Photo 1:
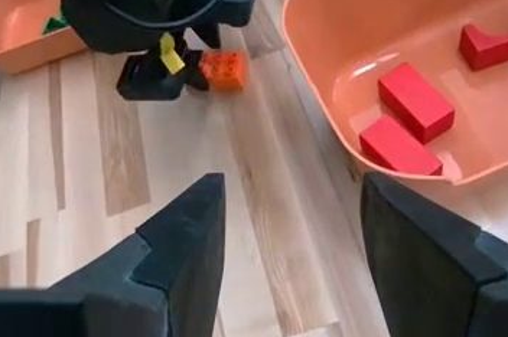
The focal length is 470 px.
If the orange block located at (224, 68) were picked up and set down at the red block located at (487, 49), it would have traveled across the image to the right.
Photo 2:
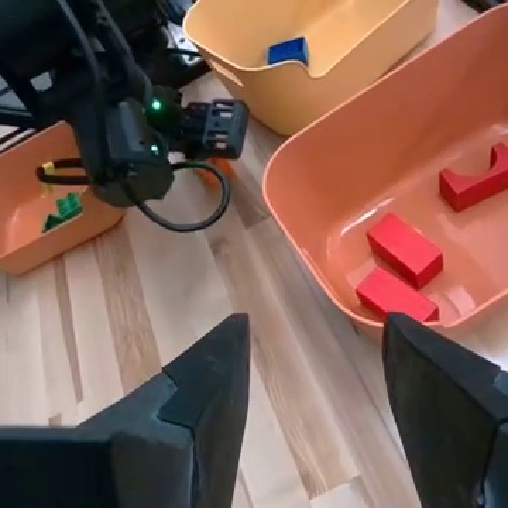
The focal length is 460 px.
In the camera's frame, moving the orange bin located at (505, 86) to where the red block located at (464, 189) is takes 0.045 meters to the left, 0.095 meters down and 0.016 meters back.
